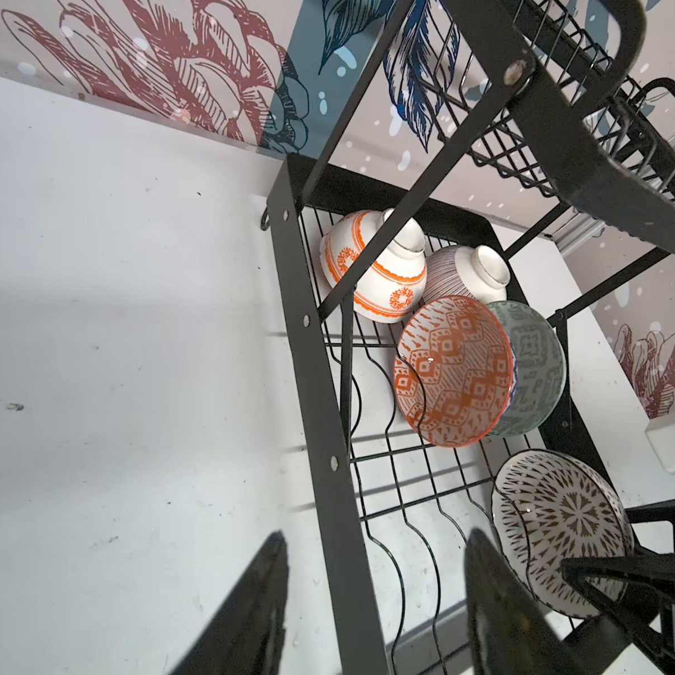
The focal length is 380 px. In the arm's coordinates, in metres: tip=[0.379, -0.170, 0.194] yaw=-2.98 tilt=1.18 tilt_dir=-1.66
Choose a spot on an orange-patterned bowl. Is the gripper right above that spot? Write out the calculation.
Orange-patterned bowl: at (453, 372)
Going straight down, the gripper lands at: (207, 597)
Offset right in the picture ≈ 0.171 m
Offset up in the picture ≈ 0.168 m
Picture right, in the arm's axes = (cos(yaw), sin(yaw)) = (cos(-2.98), sin(-2.98)) = (-0.987, -0.161)
Picture up, in the arm's axes = (-sin(yaw), cos(yaw)) = (0.161, -0.987)
Move = offset right · picture right + offset up · picture up = 0.171 · (-0.987, -0.161) + 0.168 · (0.161, -0.987) = (-0.142, -0.193) m
New position = tip + move = (0.379, -0.170) + (-0.142, -0.193) = (0.237, -0.363) m
Distance to move = √((-0.142)² + (-0.193)²) = 0.240 m
Lined up (within 0.02 m)? 0.240 ≥ 0.02, so no
